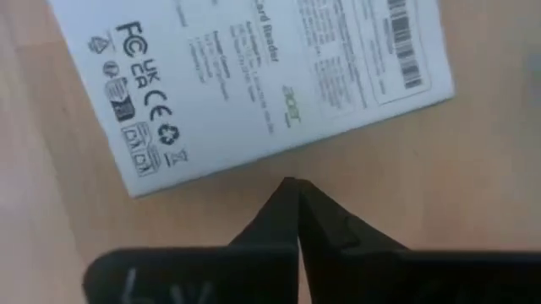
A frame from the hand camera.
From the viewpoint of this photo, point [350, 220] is 7 cm away.
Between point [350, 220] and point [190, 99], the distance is 6 cm.
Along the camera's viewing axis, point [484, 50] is 11 cm out.
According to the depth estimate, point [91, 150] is 10 cm from the camera.
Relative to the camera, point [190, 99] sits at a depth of 8 cm.
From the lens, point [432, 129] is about 11 cm away.
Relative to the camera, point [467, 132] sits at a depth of 11 cm.
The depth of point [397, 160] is 11 cm.
